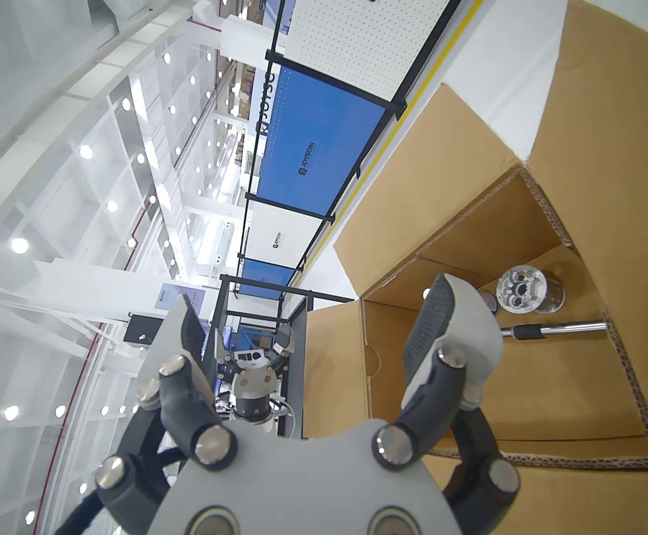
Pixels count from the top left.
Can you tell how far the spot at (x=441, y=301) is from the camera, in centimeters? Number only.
8.5
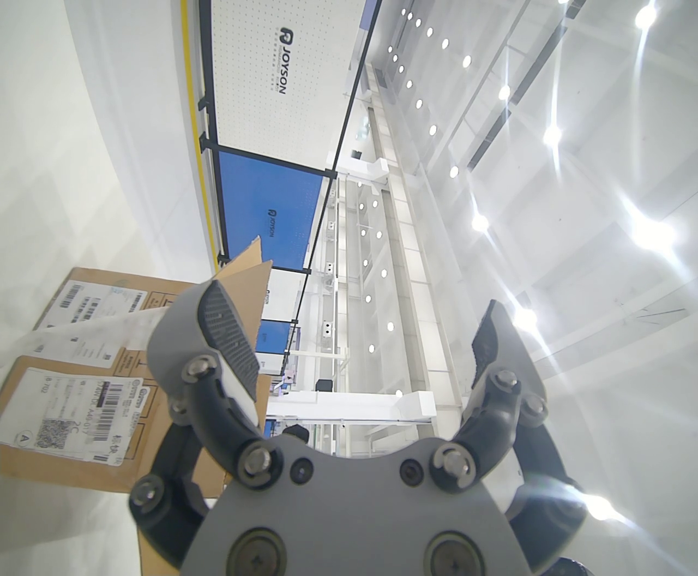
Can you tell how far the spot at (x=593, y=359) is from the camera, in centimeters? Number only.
362.9
